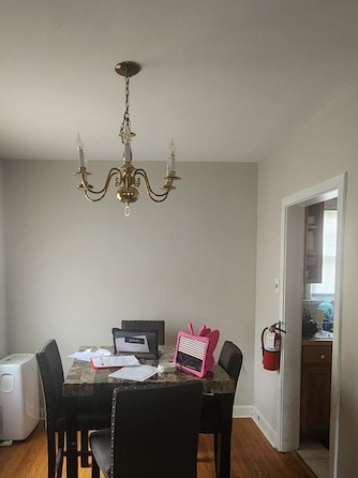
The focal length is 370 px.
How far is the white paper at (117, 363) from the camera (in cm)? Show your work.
Edges: (90, 363), (139, 362)
True size ≈ 29.6 cm
Apparent size = √((139 - 90)² + (363 - 362)²) = 49 px
Distance from the camera = focal length · true size / apparent size = 370 · 29.6 / 49 = 223.5 cm
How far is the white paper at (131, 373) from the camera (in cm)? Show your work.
Edges: (110, 373), (158, 373)
True size ≈ 26.5 cm
Apparent size = 158 - 110 = 48 px
Distance from the camera = focal length · true size / apparent size = 370 · 26.5 / 48 = 204.3 cm
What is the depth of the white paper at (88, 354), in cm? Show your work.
Edges: (72, 359), (110, 350)
True size ≈ 26.0 cm
Apparent size = √((110 - 72)² + (359 - 350)²) = 39 px
Distance from the camera = focal length · true size / apparent size = 370 · 26.0 / 39 = 246.7 cm
